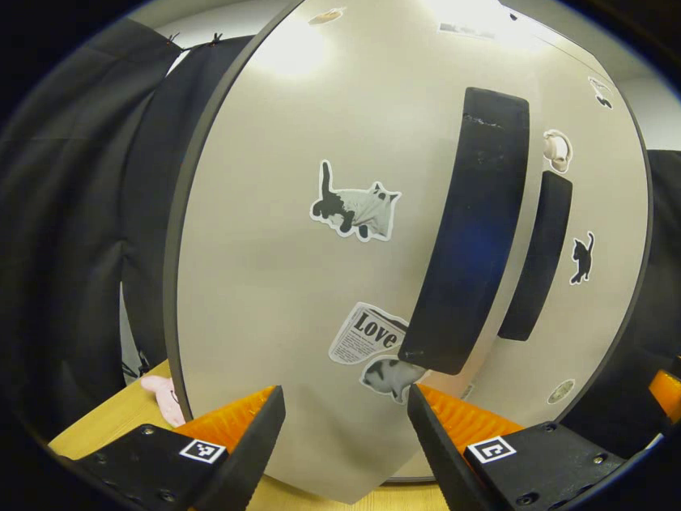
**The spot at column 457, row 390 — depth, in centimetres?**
11.5

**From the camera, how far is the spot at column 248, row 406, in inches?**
4.2

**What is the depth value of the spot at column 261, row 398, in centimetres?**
11.9

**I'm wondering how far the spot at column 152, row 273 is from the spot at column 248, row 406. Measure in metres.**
0.782

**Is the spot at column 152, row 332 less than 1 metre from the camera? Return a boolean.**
True

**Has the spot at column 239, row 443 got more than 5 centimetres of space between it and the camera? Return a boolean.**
True

